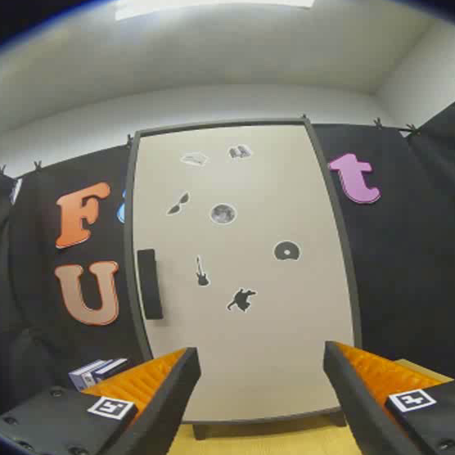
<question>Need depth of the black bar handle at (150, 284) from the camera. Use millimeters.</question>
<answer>About 471 mm.</answer>
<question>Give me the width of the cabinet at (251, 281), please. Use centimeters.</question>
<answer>About 42.0 cm.</answer>
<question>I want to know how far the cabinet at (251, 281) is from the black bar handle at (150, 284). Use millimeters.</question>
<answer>About 192 mm.</answer>
